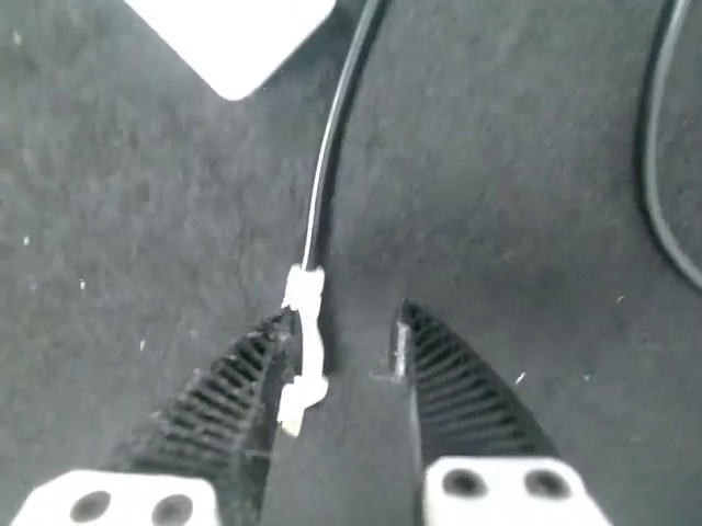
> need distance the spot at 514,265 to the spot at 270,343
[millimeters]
around 67 millimetres
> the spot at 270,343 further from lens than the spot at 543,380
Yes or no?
no
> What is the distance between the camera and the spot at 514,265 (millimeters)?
around 132 millimetres
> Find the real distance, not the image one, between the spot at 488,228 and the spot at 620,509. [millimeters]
around 117 millimetres
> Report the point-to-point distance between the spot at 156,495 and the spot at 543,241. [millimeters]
around 104 millimetres
